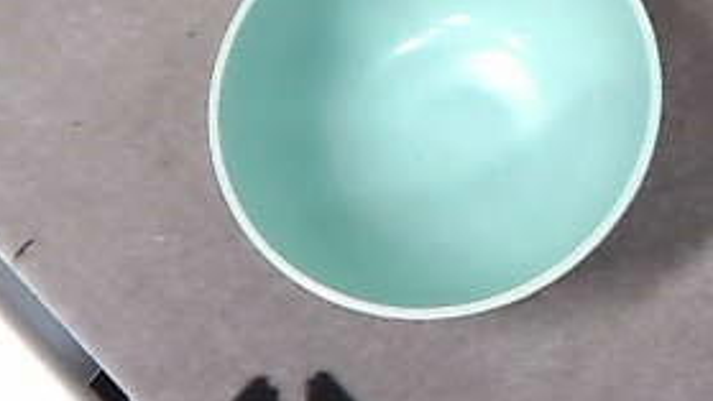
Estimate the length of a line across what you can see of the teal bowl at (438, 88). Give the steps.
Actual size ≈ 11.8 cm
Edge pixels: (210, 103), (660, 103)
Apparent size = 660 - 210 = 450 px
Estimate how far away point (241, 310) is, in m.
0.360
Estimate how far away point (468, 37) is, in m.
0.349
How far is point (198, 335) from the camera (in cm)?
36.1
